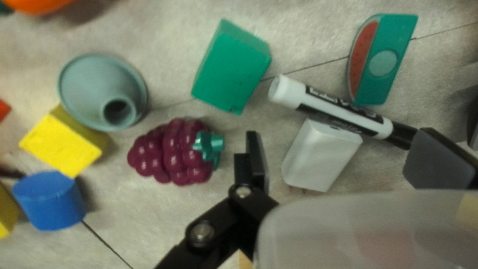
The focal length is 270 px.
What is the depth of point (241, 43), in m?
0.137
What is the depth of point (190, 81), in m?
0.183
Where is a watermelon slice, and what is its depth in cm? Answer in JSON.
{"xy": [386, 62], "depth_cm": 15.1}
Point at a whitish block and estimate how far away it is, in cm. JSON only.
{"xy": [318, 158], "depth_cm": 19.4}
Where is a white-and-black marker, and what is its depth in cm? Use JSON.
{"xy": [343, 112], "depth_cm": 18.0}
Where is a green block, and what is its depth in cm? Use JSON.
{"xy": [231, 67], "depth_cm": 14.4}
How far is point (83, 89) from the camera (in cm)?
16.8
